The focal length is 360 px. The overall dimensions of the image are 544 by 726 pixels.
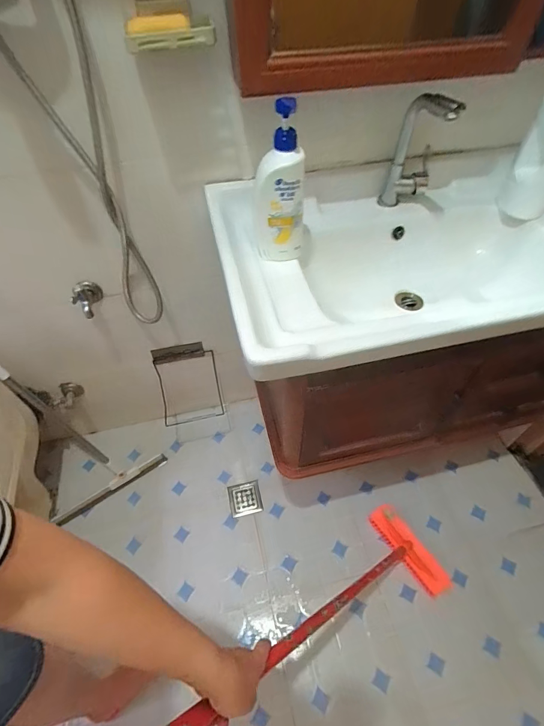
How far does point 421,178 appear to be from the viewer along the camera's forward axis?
78.8cm

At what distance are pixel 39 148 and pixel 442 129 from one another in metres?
0.781

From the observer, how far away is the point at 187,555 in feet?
3.500

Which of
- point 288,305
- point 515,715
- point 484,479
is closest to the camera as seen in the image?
point 288,305

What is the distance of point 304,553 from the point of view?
1.066 metres

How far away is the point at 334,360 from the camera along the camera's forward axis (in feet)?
1.697

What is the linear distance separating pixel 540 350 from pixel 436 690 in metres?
0.832

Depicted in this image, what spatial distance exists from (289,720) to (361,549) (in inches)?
16.52

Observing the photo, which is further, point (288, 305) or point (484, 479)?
point (484, 479)

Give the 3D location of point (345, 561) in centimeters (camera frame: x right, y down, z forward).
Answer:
(21.1, 56.8, 103.7)

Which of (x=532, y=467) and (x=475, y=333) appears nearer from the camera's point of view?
(x=475, y=333)

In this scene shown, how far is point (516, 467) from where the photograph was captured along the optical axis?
1.177 metres

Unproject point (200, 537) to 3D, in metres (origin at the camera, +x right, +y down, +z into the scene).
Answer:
(-0.216, 0.529, 1.098)

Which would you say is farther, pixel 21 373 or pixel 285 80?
pixel 21 373

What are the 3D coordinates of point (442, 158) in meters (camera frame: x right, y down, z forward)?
(0.400, -0.477, 0.847)

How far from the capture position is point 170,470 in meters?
1.229

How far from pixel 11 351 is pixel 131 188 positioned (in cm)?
57.4

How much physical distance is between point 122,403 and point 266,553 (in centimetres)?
66.1

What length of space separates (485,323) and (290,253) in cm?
34.7

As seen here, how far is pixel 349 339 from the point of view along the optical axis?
526mm

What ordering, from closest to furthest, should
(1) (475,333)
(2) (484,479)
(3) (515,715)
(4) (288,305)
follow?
1. (1) (475,333)
2. (4) (288,305)
3. (3) (515,715)
4. (2) (484,479)

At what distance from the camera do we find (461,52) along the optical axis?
61.8cm

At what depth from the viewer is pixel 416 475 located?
1179mm
